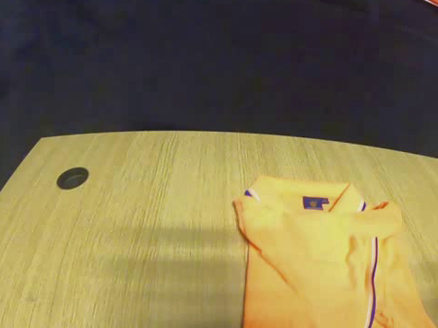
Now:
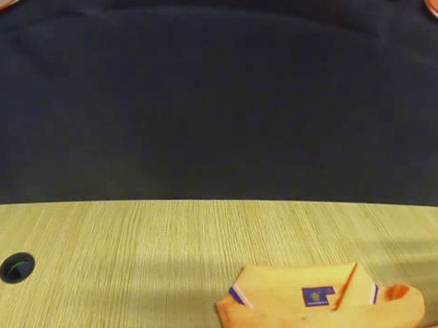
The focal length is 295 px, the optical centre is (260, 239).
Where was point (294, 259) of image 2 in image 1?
[299, 177]
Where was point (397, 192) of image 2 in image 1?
[394, 138]
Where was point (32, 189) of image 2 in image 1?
[83, 123]
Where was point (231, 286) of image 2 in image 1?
[247, 189]
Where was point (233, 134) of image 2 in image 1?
[256, 81]
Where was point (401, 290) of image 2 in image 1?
[384, 204]
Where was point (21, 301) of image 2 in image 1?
[75, 201]
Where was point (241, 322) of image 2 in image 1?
[251, 211]
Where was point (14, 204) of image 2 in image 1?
[66, 135]
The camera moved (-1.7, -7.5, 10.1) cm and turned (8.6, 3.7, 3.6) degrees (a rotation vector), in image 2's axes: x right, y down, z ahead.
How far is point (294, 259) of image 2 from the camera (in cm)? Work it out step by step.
Match in image 1: (299, 177)
Lens distortion: too large to triangulate
Estimated depth ≈ 39.7 cm
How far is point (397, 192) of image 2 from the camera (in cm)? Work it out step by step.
Match in image 1: (394, 138)
Lens distortion: too large to triangulate
Estimated depth ≈ 49.5 cm
